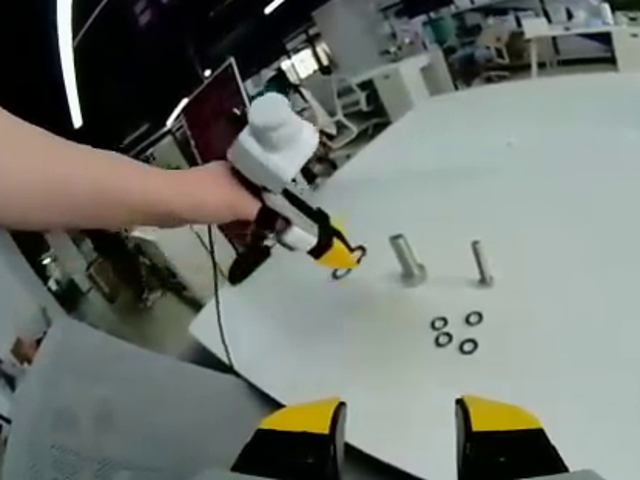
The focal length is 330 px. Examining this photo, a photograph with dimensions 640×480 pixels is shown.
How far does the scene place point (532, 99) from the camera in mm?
694

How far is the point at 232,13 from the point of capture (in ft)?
12.890

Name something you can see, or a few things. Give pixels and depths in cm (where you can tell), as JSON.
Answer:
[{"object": "grey mesh chair", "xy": [116, 457]}, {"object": "stud", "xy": [407, 256], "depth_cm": 37.3}]

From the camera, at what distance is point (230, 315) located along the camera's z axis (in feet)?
1.884

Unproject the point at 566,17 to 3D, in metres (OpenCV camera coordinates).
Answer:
(3.210, -3.291, 2.804)

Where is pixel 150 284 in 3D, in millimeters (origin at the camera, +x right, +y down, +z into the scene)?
(-2134, 510, 3643)

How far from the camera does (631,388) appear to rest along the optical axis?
143 millimetres

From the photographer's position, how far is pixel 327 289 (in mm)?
479

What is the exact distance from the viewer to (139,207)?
0.252 meters

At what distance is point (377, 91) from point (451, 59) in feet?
3.635

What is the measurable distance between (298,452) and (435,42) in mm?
4270

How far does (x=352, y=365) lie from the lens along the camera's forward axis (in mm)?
337

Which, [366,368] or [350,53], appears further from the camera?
[350,53]

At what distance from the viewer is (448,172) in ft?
1.888

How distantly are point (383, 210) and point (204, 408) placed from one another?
43.6 cm

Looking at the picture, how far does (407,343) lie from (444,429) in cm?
10.9

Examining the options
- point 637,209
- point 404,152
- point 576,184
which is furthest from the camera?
point 404,152

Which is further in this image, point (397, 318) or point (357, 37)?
point (357, 37)
